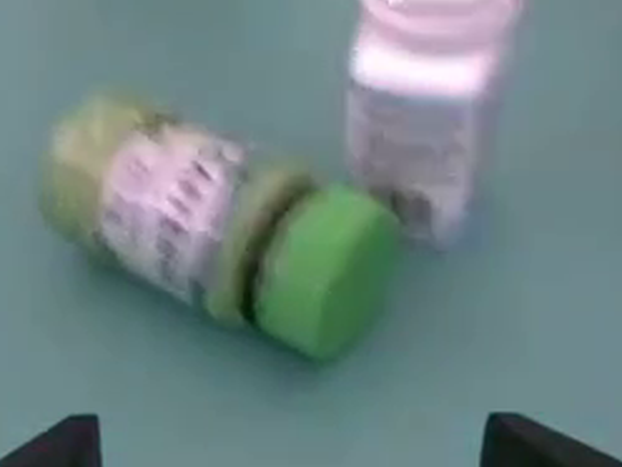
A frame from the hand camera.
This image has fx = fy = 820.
Input: Find which of pixel (267, 440) and pixel (149, 31) lies farther from the camera. Reply in plain English.
Output: Of pixel (267, 440) and pixel (149, 31), the one sitting further away is pixel (149, 31).
Input: Along the camera's viewing axis, how much farther is pixel (565, 8) than pixel (455, 269)? Use cm. Reply in plain English.
Output: Along the viewing axis, pixel (565, 8) lies beyond pixel (455, 269) by 9.0 centimetres.
Input: How far does the camera sit from pixel (43, 357)? Use cm. Reply in plain English.
Output: The camera sees pixel (43, 357) at a depth of 23.2 centimetres.
Input: Depth estimate for pixel (332, 121), please. Use cm. Reply in plain English.
Output: The camera's distance to pixel (332, 121) comes out to 30.2 centimetres.
Input: Give me the direct distance from pixel (565, 8) to pixel (455, 269). Use cm. Reply in plain English.
Output: A straight line from pixel (565, 8) to pixel (455, 269) would be 14.5 centimetres long.
Input: Tell me the distance from the camera to pixel (457, 365). Use cm. Reply in plain English.
Output: Pixel (457, 365) is at a depth of 23.0 centimetres.
Input: Could you work out the distance between pixel (267, 440) and pixel (43, 357)? Use cm. Reply in plain English.
Output: Taking depth into account, pixel (267, 440) and pixel (43, 357) are 7.2 centimetres apart.
